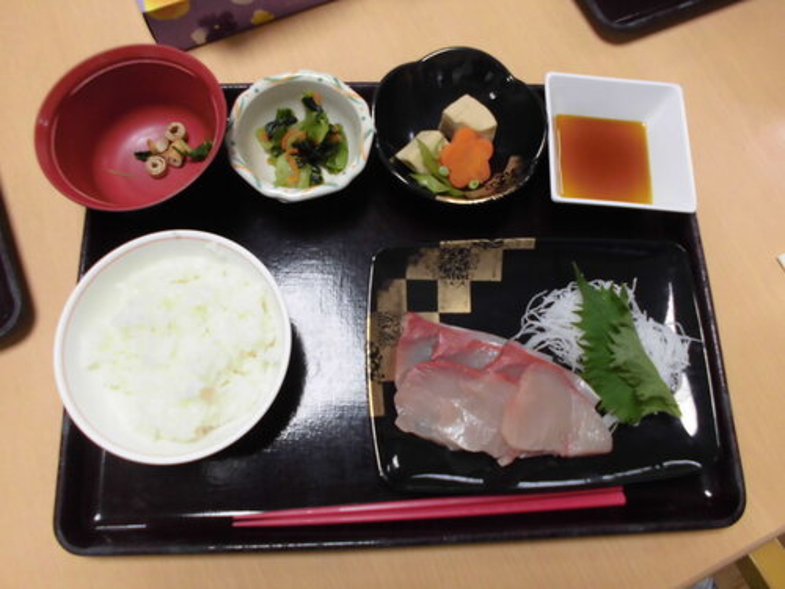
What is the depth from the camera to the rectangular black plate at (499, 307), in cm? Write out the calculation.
Opposite edges: (366, 364), (709, 366)
True size parallel to the image plane ≈ 21.4 cm
Size in the image = √((709 − 366)² + (366 − 364)²) = 343 px
Focal length ≈ 590 px
Distance from the camera = focal length × true size / size in the image = 590 × 21.4 / 343 = 36.8 cm
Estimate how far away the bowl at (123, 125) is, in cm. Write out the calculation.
Opposite edges: (34, 127), (226, 127)
True size parallel to the image plane ≈ 12.2 cm
Size in the image = 226 − 34 = 192 px
Distance from the camera = focal length × true size / size in the image = 590 × 12.2 / 192 = 37.5 cm
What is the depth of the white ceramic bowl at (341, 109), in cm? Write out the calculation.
Opposite edges: (227, 134), (373, 134)
True size parallel to the image plane ≈ 9.8 cm
Size in the image = 373 − 227 = 146 px
Distance from the camera = focal length × true size / size in the image = 590 × 9.8 / 146 = 39.6 cm
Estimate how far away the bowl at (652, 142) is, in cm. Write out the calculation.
Opposite edges: (548, 144), (690, 144)
True size parallel to the image plane ≈ 9.7 cm
Size in the image = 690 − 548 = 142 px
Distance from the camera = focal length × true size / size in the image = 590 × 9.7 / 142 = 40.3 cm
